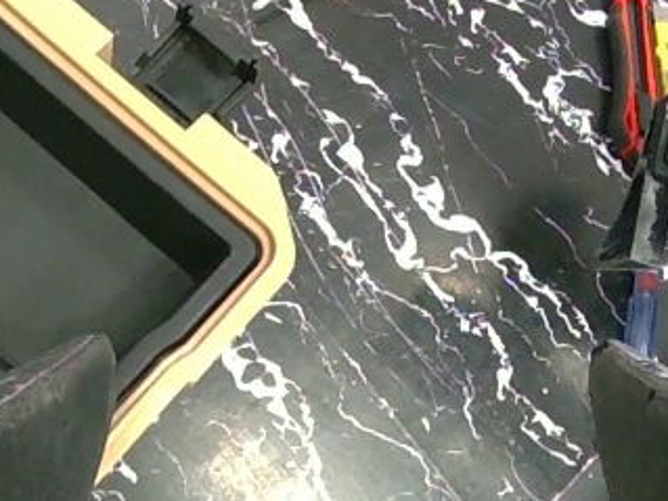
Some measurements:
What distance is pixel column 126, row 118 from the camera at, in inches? 13.0 inches.
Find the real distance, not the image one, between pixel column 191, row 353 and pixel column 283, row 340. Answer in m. 0.194 metres.
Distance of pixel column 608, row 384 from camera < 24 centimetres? Yes.
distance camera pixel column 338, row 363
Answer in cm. 50.1 centimetres.
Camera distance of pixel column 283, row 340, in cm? 49.7 centimetres.
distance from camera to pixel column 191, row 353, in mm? 305 millimetres.
